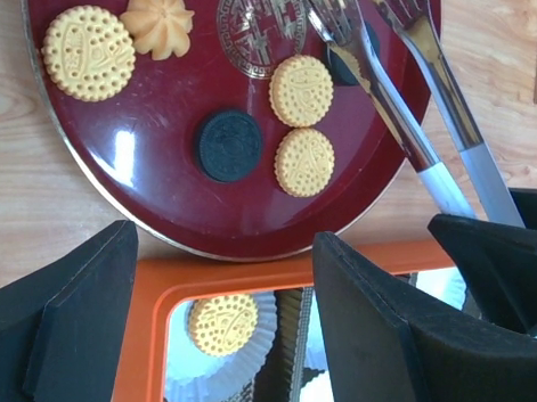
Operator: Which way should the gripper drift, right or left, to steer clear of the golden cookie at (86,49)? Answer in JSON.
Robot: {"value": "right"}
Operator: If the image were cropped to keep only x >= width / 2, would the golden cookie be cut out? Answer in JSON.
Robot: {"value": "yes"}
